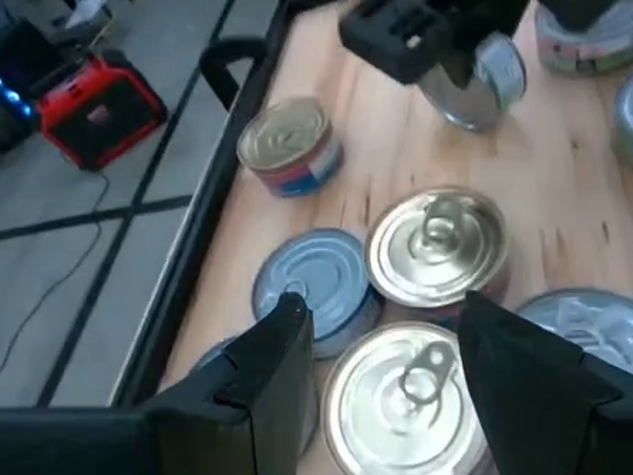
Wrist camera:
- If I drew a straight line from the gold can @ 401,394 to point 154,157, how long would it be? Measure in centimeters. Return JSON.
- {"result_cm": 228.5}
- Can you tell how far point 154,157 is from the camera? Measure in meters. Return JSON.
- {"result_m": 2.303}
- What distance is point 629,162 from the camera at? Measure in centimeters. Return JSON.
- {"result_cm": 28.7}
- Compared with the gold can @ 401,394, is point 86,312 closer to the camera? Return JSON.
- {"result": false}
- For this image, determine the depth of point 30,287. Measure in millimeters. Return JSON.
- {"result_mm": 2097}
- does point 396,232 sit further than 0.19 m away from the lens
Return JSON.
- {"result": true}
